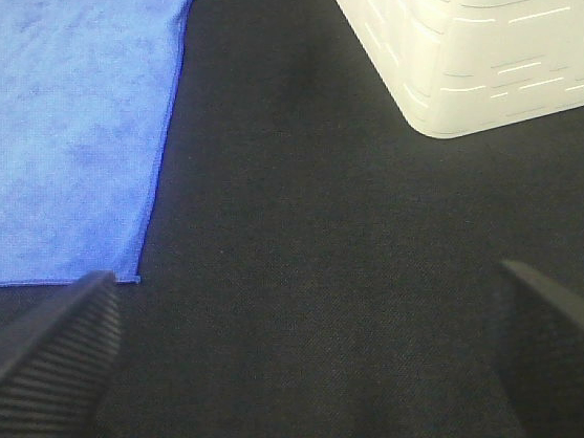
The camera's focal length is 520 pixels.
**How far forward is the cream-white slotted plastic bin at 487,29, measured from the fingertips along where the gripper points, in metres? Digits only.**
0.247

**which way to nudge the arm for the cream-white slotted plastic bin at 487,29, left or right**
right

